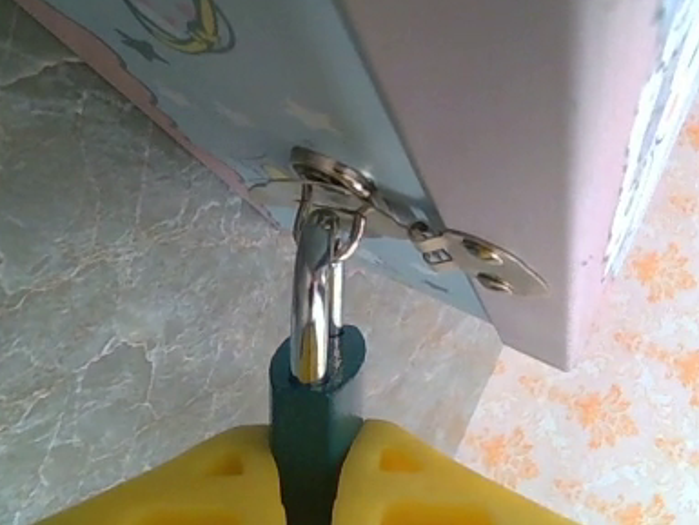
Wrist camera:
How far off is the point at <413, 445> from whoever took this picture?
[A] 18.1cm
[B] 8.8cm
B

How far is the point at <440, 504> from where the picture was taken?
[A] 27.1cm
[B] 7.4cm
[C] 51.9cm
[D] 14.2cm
B

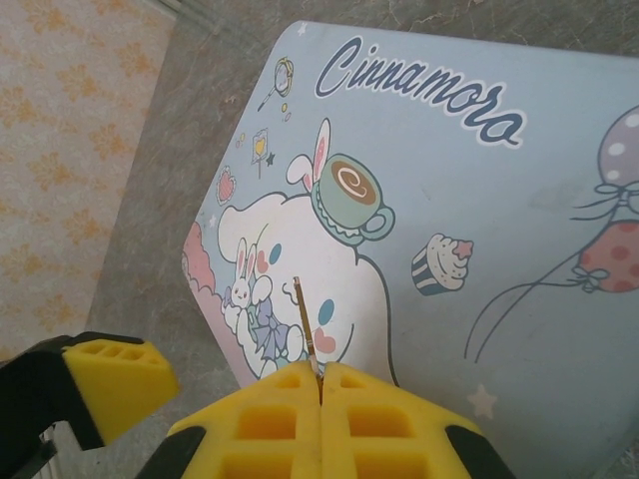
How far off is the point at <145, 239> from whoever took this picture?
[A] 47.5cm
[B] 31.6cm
A

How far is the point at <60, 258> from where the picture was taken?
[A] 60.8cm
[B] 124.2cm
A

